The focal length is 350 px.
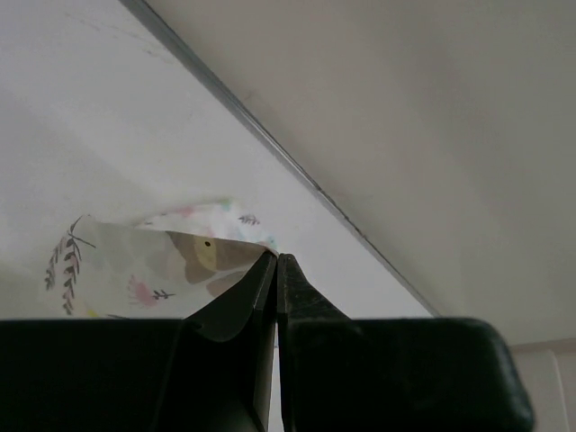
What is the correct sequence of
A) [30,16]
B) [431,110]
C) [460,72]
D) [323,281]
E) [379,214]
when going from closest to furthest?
[30,16] → [460,72] → [431,110] → [323,281] → [379,214]

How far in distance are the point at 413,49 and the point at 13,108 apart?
443 millimetres

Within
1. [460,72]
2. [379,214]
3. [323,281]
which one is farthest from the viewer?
[379,214]

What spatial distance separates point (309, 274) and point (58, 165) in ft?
1.133

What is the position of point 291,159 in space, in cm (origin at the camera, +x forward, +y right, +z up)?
(60.2, 0.1, 10.5)

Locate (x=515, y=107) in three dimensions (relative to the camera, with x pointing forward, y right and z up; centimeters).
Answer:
(45.0, 29.0, 14.7)

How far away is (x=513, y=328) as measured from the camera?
2.535 feet

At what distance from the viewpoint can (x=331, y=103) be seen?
52.2cm

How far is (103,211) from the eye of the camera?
0.351 meters

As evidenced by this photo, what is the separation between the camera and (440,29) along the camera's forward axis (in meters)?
0.413

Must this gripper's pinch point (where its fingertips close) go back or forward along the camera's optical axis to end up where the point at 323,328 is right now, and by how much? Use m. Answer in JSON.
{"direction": "back", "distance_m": 0.116}

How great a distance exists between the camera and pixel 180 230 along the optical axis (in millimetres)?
405

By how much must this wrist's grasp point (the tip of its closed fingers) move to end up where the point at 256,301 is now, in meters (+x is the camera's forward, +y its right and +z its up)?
(-0.059, -0.003, -0.005)

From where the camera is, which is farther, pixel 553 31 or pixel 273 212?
pixel 273 212

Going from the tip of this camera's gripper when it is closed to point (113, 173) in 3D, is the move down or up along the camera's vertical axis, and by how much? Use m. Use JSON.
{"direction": "up", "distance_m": 0.067}

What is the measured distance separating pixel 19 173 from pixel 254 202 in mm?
272

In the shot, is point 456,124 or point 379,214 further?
point 379,214

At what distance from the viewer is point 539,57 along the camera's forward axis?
1.324ft

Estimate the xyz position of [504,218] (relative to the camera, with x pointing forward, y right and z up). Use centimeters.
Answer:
(57.6, 35.3, 0.5)

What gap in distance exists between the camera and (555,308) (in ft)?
2.267

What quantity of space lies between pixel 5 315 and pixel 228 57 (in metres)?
0.418

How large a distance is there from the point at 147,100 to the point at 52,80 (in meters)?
0.101

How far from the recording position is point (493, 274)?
0.674 meters

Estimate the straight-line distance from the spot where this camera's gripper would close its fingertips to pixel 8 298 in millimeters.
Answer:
259

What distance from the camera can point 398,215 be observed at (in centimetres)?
63.8

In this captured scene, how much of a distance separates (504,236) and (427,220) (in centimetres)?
12.9

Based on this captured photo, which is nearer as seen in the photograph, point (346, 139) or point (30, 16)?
point (30, 16)
